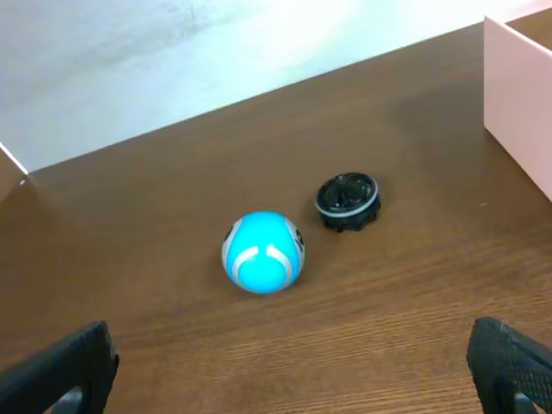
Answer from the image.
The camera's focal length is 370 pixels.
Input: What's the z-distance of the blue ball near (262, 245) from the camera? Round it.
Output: about 25 cm
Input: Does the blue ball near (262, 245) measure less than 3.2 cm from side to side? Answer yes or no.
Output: no
